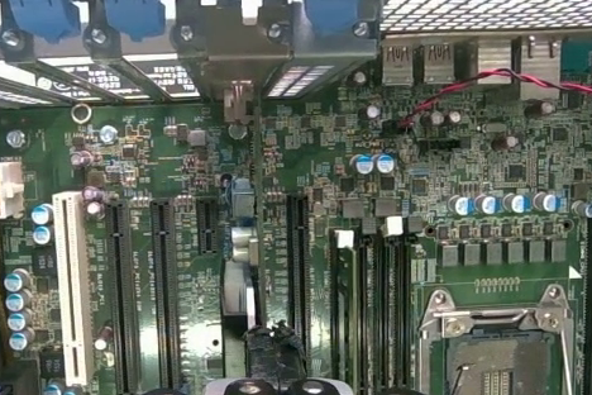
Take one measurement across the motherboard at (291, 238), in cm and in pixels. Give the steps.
Real size ≈ 27.5 cm
Endpoints: (3, 227), (588, 251)
Size in pixels = √((588 - 3)² + (251 - 227)²) = 585 px
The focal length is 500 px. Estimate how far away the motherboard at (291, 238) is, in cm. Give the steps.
Depth = focal length × real size / size in pixels = 500 × 27.5 / 585 = 23.5 cm
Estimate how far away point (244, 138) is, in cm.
22.6
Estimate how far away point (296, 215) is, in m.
0.227
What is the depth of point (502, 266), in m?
0.235
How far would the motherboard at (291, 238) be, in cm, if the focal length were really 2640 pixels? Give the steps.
Depth = focal length × real size / size in pixels = 2640 × 27.5 / 585 = 124.1 cm
